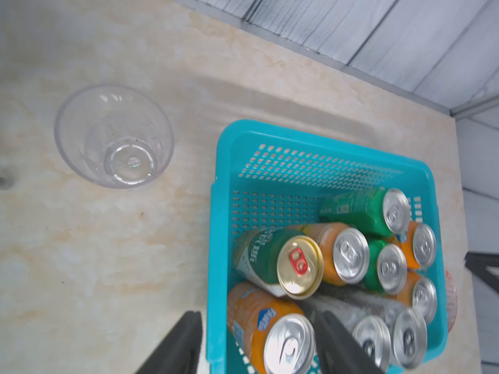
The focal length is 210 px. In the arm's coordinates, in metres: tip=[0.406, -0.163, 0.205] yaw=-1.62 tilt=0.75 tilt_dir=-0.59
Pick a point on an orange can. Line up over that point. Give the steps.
Orange can: pixel (268, 336)
Where the gripper would land: (205, 277)
Gap right in the image: about 0.052 m
Gap up in the image: about -0.046 m
Image right, in the arm's axes = (cos(yaw), sin(yaw)) = (cos(-1.62), sin(-1.62)) = (-0.049, -0.999)
Image up, in the arm's axes = (-sin(yaw), cos(yaw)) = (0.999, -0.049)
Move = gap right * image right + gap up * image up = 0.052 * (-0.049, -0.999) + (-0.046) * (0.999, -0.049) = (-0.049, -0.050) m
New position = tip + move = (0.406, -0.163) + (-0.049, -0.050) = (0.357, -0.213) m
Distance to move = sqrt((-0.049)^2 + (-0.050)^2) = 0.070 m
Lined up to begin with (within 0.02 m)? 0.070 >= 0.02, so no
